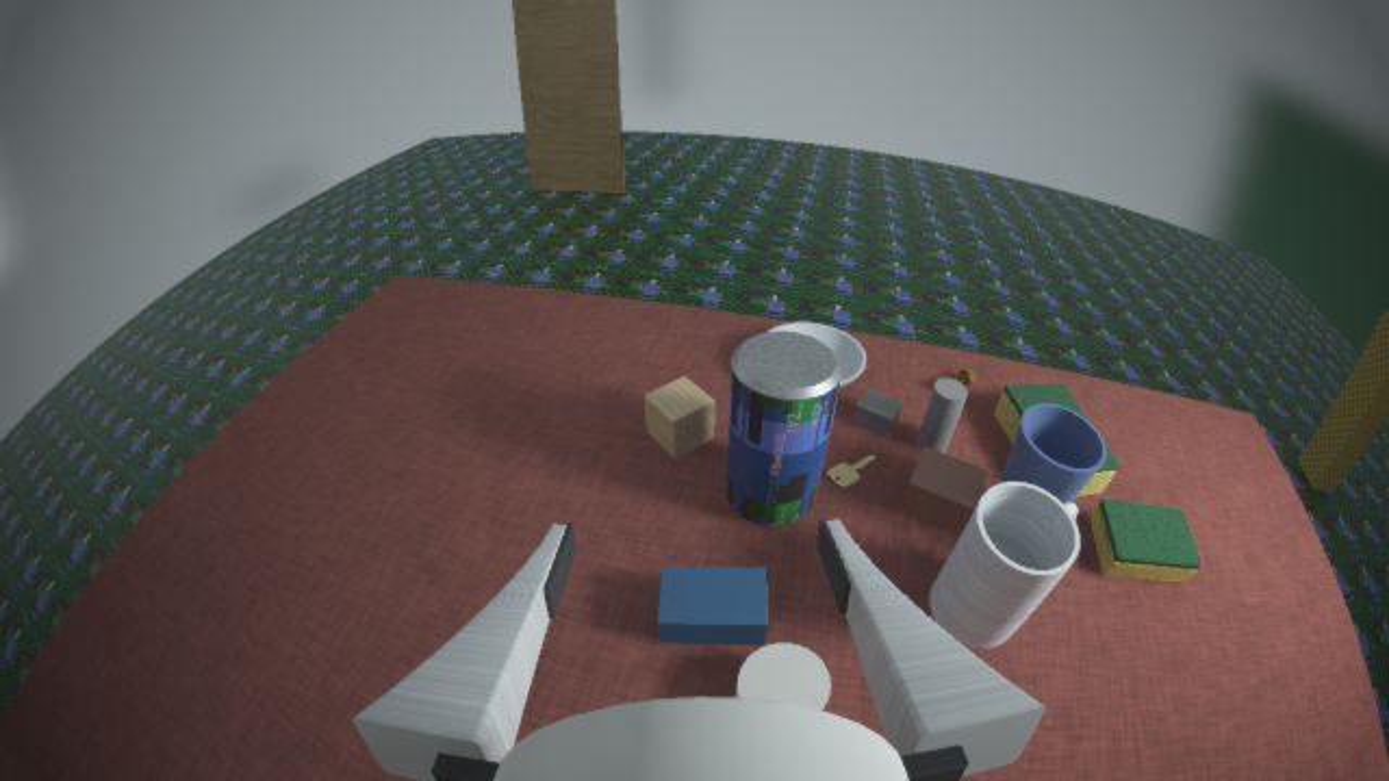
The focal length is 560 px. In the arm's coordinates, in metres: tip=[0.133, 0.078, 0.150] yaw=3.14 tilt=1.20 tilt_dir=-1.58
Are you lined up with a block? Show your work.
Block: at (712, 606)
Going straight down, the gripper lands at: (697, 697)
Error right in the image ≈ 0.010 m
Error up in the image ≈ 0.046 m
Image right, in the arm's axes = (cos(yaw), sin(yaw)) = (cos(3.14), sin(3.14)) = (-1.000, 0.002)
Image up, in the arm's axes = (-sin(yaw), cos(yaw)) = (-0.002, -1.000)
Move = error right * image right + error up * image up = 0.010 * (-1.000, 0.002) + 0.046 * (-0.002, -1.000) = (-0.010, -0.046) m
Goal = tip + move = (0.133, 0.078) + (-0.010, -0.046) = (0.123, 0.032) m
Distance to move = sqrt((-0.010)^2 + (-0.046)^2) = 0.047 m
Lined up (within 0.02 m)? 0.047 >= 0.02, so no
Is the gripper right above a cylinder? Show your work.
Cylinder: at (784, 677)
Going straight down, the gripper lands at: (697, 697)
Error right in the image ≈ 0.047 m
Error up in the image ≈ 0.000 m
Image right, in the arm's axes = (cos(yaw), sin(yaw)) = (cos(3.14), sin(3.14)) = (-1.000, 0.002)
Image up, in the arm's axes = (-sin(yaw), cos(yaw)) = (-0.002, -1.000)
Move = error right * image right + error up * image up = 0.047 * (-1.000, 0.002) + 0.000 * (-0.002, -1.000) = (-0.047, 0.000) m
Goal = tip + move = (0.133, 0.078) + (-0.047, 0.000) = (0.086, 0.078) m
Distance to move = sqrt((-0.047)^2 + 0.000^2) = 0.047 m
Lined up (within 0.02 m)? 0.047 >= 0.02, so no
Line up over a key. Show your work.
Key: at (847, 474)
Going straight down, the gripper lands at: (697, 697)
Error right in the image ≈ 0.117 m
Error up in the image ≈ 0.167 m
Image right, in the arm's axes = (cos(yaw), sin(yaw)) = (cos(3.14), sin(3.14)) = (-1.000, 0.002)
Image up, in the arm's axes = (-sin(yaw), cos(yaw)) = (-0.002, -1.000)
Move = error right * image right + error up * image up = 0.117 * (-1.000, 0.002) + 0.167 * (-0.002, -1.000) = (-0.117, -0.167) m
Goal = tip + move = (0.133, 0.078) + (-0.117, -0.167) = (0.016, -0.089) m
Distance to move = sqrt((-0.117)^2 + (-0.167)^2) = 0.204 m
Lined up to begin with (within 0.02 m)? 0.204 >= 0.02, so no
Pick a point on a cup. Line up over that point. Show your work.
Cup: at (1062, 445)
Going straight down, the gripper lands at: (697, 697)
Error right in the image ≈ 0.266 m
Error up in the image ≈ 0.126 m
Image right, in the arm's axes = (cos(yaw), sin(yaw)) = (cos(3.14), sin(3.14)) = (-1.000, 0.002)
Image up, in the arm's axes = (-sin(yaw), cos(yaw)) = (-0.002, -1.000)
Move = error right * image right + error up * image up = 0.266 * (-1.000, 0.002) + 0.126 * (-0.002, -1.000) = (-0.266, -0.125) m
Goal = tip + move = (0.133, 0.078) + (-0.266, -0.125) = (-0.133, -0.047) m
Distance to move = sqrt((-0.266)^2 + (-0.125)^2) = 0.294 m
Lined up to begin with (within 0.02 m)? 0.294 >= 0.02, so no
